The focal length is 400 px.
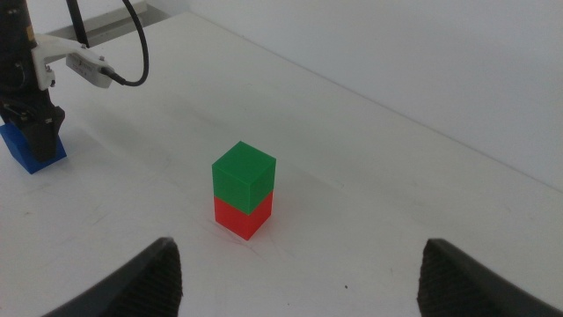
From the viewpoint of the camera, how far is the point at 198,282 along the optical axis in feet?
1.43

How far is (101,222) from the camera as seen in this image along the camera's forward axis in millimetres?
482

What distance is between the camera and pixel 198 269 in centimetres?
44.7

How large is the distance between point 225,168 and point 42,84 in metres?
0.24

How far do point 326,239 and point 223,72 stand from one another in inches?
15.14

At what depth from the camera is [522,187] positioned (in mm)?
589

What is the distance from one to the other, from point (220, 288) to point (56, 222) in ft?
0.71

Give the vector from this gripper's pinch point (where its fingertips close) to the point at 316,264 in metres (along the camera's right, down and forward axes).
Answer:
(0.033, 0.092, 0.341)

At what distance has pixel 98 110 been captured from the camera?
2.045ft

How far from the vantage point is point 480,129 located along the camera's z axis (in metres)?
0.61

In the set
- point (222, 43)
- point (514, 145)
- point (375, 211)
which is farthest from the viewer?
point (222, 43)

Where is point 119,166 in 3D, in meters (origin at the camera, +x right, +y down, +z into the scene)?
(-0.222, 0.013, 0.546)

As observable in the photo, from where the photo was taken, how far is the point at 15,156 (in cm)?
52.8

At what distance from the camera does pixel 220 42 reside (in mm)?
802

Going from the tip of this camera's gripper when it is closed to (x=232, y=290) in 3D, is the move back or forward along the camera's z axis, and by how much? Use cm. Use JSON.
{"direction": "forward", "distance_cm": 31.3}

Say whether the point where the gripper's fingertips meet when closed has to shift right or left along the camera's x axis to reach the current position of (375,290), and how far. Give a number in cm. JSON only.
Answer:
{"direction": "right", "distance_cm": 9.8}

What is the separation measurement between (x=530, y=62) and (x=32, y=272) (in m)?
0.65

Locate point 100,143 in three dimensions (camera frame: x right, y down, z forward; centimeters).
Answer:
(-26.1, -2.1, 57.6)

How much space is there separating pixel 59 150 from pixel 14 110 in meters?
0.09

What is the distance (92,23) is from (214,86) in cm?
35.3

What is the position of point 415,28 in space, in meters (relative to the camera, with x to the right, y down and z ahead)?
(0.200, -0.192, 0.596)

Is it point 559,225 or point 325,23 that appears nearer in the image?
point 559,225

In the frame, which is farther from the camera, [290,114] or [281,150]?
[290,114]

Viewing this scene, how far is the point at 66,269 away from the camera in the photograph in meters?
0.44

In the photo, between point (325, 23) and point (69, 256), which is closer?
point (69, 256)

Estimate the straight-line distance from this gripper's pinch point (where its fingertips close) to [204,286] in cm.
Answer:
34.4

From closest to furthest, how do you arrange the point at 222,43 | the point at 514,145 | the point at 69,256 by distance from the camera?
1. the point at 69,256
2. the point at 514,145
3. the point at 222,43
